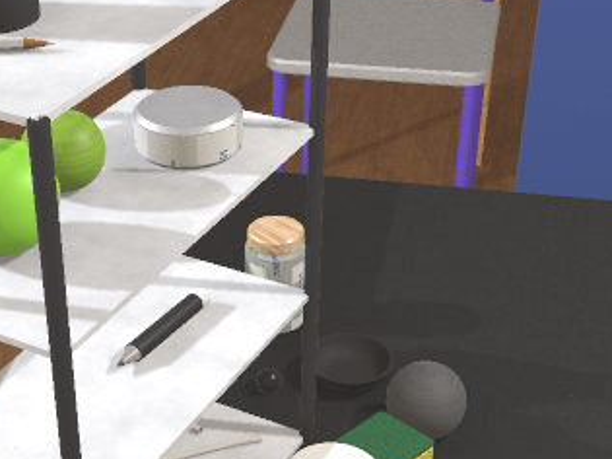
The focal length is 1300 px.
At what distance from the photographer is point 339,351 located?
133.6cm

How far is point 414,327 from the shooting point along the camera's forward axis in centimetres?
139.2

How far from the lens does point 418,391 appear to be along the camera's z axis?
1192 millimetres

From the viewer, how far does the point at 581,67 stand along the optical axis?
8.394 ft

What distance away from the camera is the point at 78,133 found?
934 millimetres

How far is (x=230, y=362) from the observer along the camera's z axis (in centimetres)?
105.2

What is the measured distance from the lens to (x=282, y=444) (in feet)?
3.973
